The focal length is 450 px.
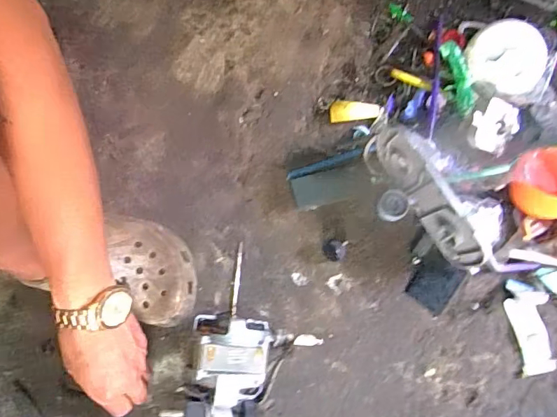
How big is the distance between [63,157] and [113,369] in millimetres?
218

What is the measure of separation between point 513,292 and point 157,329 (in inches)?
16.59

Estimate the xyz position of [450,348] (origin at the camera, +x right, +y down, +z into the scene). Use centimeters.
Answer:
(20.2, 16.4, 52.8)

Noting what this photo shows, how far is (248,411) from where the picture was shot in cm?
47.7

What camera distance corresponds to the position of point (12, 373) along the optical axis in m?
0.523

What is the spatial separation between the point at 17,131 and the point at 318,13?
45.2 cm

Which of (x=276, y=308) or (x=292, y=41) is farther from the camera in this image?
(x=292, y=41)

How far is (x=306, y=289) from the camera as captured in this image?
0.555 metres

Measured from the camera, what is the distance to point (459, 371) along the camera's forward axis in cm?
52.4

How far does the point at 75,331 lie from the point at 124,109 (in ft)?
1.017

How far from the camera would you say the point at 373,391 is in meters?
0.524

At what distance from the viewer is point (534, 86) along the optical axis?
560mm

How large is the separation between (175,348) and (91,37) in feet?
1.430

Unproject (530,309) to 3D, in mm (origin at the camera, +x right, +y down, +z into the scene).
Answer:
(289, 116, 517)

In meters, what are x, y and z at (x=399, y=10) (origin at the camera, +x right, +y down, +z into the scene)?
(0.167, -0.275, 0.623)

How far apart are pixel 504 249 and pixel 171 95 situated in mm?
467

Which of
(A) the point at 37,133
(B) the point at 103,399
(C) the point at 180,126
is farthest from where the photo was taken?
(C) the point at 180,126

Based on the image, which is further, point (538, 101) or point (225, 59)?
point (225, 59)

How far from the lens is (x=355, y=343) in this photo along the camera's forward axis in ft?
1.763

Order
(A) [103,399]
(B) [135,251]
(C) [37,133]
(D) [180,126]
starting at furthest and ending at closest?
(D) [180,126] → (B) [135,251] → (A) [103,399] → (C) [37,133]

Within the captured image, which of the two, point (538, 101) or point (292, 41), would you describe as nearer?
point (538, 101)

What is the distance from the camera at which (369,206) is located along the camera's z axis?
561mm

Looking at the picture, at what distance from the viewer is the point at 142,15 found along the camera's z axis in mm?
629
